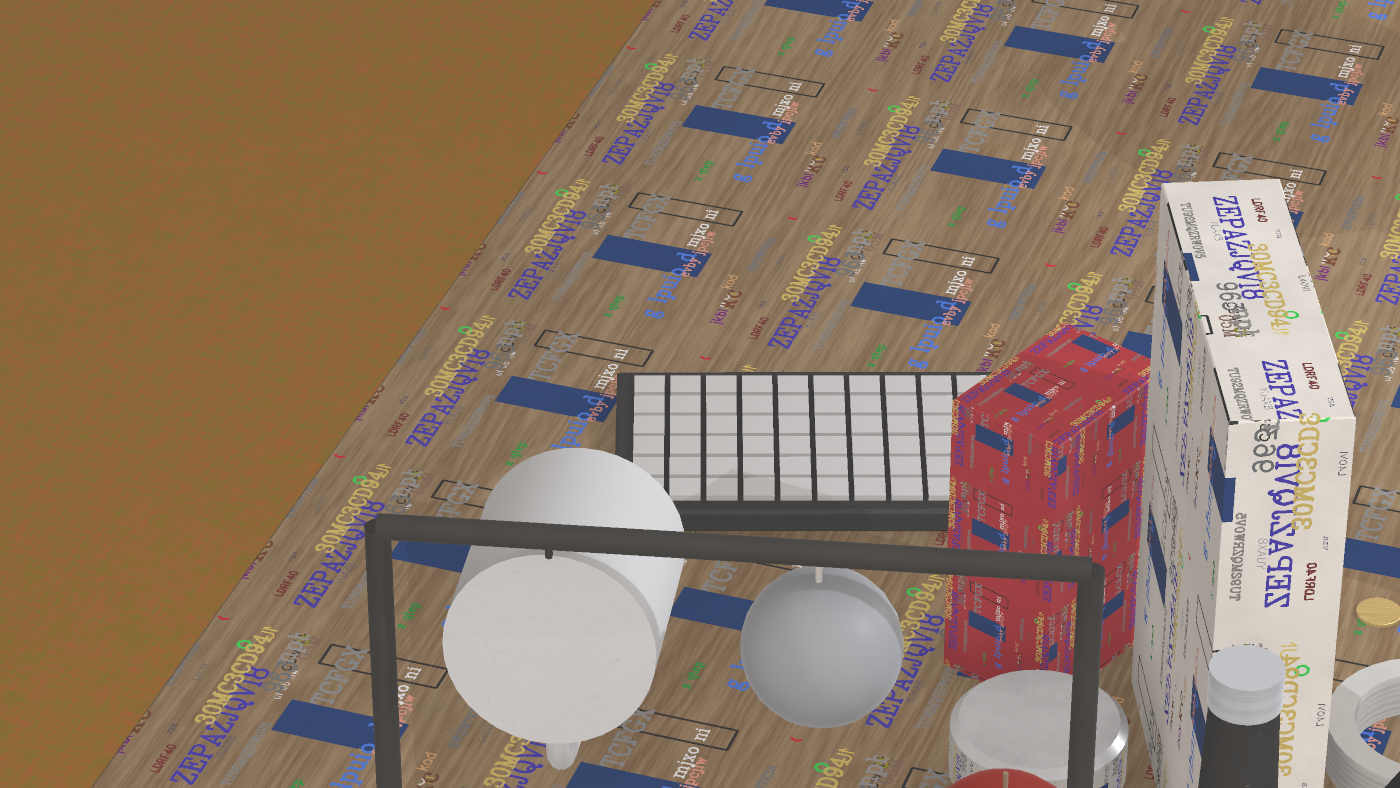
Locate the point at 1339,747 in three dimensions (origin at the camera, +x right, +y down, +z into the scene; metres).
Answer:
(0.304, 0.168, 2.358)

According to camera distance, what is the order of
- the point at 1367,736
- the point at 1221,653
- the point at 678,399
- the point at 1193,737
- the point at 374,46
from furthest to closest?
the point at 374,46 → the point at 678,399 → the point at 1367,736 → the point at 1193,737 → the point at 1221,653

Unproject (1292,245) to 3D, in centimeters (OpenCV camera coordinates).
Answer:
(26.7, -6.7, 223.4)

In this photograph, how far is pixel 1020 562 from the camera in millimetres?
1984

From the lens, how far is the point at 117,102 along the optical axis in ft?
13.68

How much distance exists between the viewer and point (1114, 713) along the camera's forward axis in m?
2.36

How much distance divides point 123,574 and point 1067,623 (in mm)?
1351

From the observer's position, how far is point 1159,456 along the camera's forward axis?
2.32 meters

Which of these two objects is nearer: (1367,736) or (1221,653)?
(1221,653)

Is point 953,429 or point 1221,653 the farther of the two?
point 953,429

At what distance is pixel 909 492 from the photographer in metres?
2.54

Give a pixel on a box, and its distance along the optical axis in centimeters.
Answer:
(1046, 494), 234.9 centimeters

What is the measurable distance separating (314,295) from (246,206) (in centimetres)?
14.8

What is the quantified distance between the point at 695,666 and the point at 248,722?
222 millimetres

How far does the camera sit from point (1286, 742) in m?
2.22

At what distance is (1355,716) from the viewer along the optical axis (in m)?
2.39

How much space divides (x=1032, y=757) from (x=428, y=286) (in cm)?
166.3

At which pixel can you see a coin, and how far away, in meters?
[1378,612], 2.483 meters

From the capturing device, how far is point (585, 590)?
6.616ft
